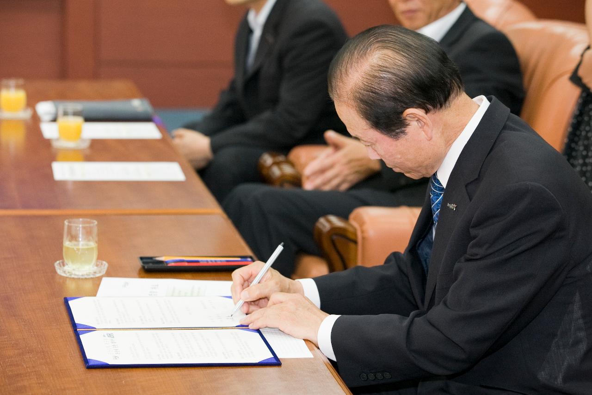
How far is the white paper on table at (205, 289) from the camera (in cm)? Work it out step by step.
Opposite edges: (100, 282), (312, 354)
Real size ≈ 36.6 cm
Size in pixels = √((312 - 100)² + (354 - 282)²) = 224 px
Focal length ≈ 1700 px
Distance = focal length × real size / size in pixels = 1700 × 36.6 / 224 = 277.8 cm
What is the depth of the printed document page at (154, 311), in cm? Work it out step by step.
Opposite edges: (69, 312), (242, 313)
Real size ≈ 27.1 cm
Size in pixels = √((242 - 69)² + (313 - 312)²) = 173 px
Distance = focal length × real size / size in pixels = 1700 × 27.1 / 173 = 266.3 cm
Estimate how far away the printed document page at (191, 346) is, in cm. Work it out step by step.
Opposite edges: (80, 349), (270, 347)
Real size ≈ 28.5 cm
Size in pixels = √((270 - 80)² + (349 - 347)²) = 190 px
Distance = focal length × real size / size in pixels = 1700 × 28.5 / 190 = 255.0 cm
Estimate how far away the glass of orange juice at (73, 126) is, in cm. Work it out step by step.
Opposite edges: (70, 103), (70, 148)
Real size ≈ 9.8 cm
Size in pixels = 148 - 103 = 45 px
Distance = focal length × real size / size in pixels = 1700 × 9.8 / 45 = 370.2 cm
